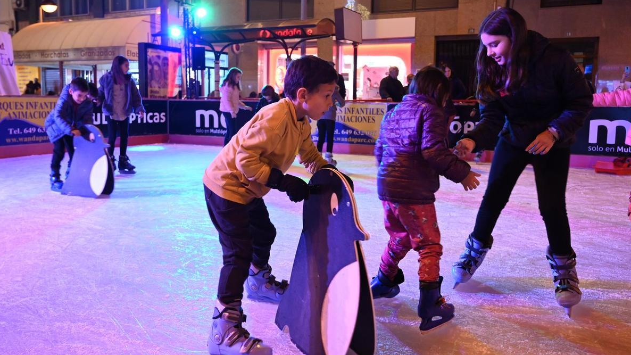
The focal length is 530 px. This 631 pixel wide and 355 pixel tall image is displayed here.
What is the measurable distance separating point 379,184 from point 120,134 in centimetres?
496

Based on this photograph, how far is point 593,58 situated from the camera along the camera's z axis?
519 inches

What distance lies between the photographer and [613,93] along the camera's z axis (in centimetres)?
407

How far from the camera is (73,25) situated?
58.8ft

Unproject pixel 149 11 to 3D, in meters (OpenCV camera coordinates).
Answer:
(-5.94, -5.93, 18.86)

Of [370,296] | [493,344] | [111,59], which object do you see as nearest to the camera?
[370,296]

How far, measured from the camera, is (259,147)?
5.82 feet

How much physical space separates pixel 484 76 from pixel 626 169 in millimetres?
5390

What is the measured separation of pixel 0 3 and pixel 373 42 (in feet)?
48.8

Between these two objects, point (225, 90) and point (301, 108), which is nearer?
point (301, 108)

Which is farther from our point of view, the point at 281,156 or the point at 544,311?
the point at 544,311

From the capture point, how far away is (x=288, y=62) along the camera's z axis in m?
11.9

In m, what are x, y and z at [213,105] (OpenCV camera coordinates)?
(-1.98, -1.40, 10.26)

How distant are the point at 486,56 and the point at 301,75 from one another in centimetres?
100

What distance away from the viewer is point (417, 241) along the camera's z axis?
2.17m

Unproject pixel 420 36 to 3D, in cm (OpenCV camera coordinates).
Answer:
(295, -395, 1485)

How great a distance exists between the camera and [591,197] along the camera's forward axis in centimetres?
518

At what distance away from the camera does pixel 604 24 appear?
42.2 feet

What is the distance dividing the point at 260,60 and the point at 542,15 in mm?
8498

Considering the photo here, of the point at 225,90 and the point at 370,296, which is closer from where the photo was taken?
the point at 370,296

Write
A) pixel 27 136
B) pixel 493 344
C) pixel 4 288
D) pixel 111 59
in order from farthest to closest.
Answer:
pixel 111 59 > pixel 27 136 > pixel 4 288 > pixel 493 344

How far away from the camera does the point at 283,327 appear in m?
2.05

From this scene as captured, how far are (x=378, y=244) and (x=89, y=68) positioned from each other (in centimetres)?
1838
